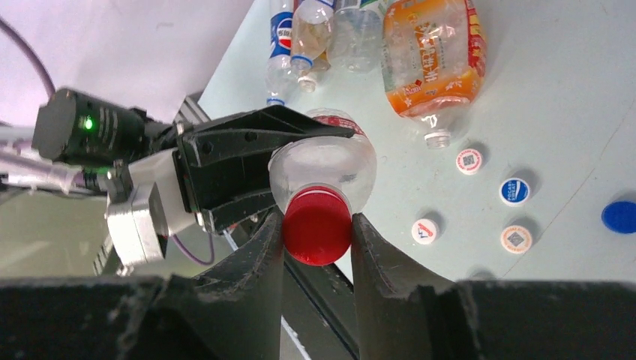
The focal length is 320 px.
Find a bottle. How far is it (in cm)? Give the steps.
Position in the image: (323, 166)
Opposite edges: (269, 166), (365, 204)
Apparent span = sqrt((365 - 269)^2 + (204 - 166)^2) = 103 px
Real span: about 7.1 cm
Depth = focal length * real span / apparent span = 320 * 7.1 / 103 = 22.1 cm
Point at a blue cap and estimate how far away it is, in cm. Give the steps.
Position in the image: (619, 211)
Opposite edges: (618, 202), (618, 232)
Apparent span = 232 - 202 = 30 px
Real span: about 2.8 cm
Depth = focal length * real span / apparent span = 320 * 2.8 / 30 = 29.9 cm
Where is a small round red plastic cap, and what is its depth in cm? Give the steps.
Position in the image: (316, 220)
Opposite edges: (314, 264), (320, 186)
Apparent span = sqrt((320 - 314)^2 + (264 - 186)^2) = 78 px
Real span: about 3.4 cm
Depth = focal length * real span / apparent span = 320 * 3.4 / 78 = 13.9 cm
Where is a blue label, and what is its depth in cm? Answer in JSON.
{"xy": [515, 187], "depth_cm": 33.9}
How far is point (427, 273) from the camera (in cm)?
8.0
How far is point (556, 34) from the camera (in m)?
0.35
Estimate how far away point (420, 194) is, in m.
0.41
